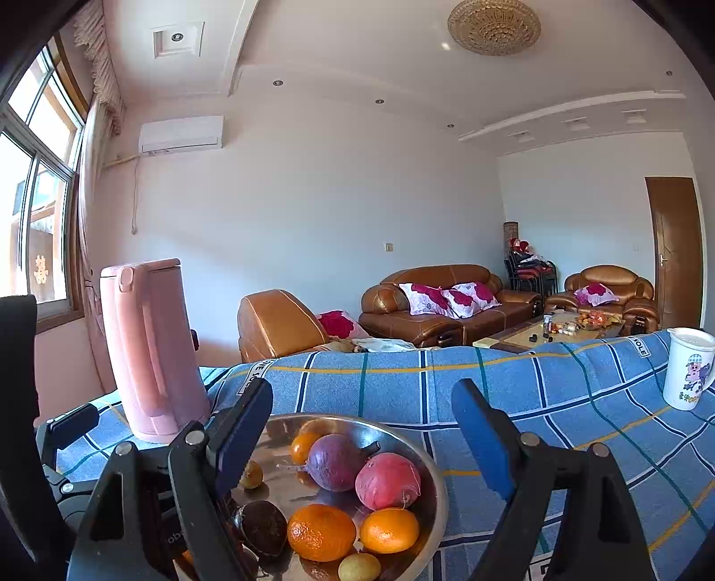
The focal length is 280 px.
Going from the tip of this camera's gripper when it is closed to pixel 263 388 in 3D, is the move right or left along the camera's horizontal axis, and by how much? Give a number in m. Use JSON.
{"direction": "left", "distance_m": 0.042}

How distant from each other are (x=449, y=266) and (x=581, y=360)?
2.978 metres

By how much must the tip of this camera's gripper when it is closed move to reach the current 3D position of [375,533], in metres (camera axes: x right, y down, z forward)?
(0.008, 0.113, 0.007)

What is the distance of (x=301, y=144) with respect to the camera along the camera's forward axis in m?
2.331

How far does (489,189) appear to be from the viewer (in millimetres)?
3820

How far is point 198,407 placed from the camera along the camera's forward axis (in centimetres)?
30.8

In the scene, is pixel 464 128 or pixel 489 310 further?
pixel 464 128

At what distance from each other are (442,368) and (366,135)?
121.67 inches

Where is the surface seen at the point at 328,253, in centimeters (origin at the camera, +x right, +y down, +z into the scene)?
(-30.8, -52.1, 259.8)

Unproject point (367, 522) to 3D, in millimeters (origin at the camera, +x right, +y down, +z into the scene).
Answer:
(5, 146, 146)

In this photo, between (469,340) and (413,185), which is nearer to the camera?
(469,340)

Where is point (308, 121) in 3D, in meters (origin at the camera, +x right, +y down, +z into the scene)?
(-0.538, -1.919, 2.327)

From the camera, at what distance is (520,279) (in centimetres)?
349.3

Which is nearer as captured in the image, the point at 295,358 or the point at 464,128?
the point at 295,358

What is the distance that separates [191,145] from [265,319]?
1.813 meters

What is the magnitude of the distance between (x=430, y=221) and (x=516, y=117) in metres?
2.047

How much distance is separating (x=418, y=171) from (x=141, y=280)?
3.449 m

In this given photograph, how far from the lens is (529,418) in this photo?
26.5 centimetres

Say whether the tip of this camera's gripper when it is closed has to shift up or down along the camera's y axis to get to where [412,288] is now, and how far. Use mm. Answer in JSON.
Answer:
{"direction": "up", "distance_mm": 212}

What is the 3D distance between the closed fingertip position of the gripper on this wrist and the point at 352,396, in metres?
0.216

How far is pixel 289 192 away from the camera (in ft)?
7.698

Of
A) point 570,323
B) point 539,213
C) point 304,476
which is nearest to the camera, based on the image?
point 304,476

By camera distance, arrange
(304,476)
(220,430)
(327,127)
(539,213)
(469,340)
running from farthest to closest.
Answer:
(539,213)
(327,127)
(469,340)
(304,476)
(220,430)

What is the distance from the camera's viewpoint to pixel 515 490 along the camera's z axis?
0.190 ft

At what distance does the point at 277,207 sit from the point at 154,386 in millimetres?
2386

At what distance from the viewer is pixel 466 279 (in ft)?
10.184

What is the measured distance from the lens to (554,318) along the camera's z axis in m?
1.732
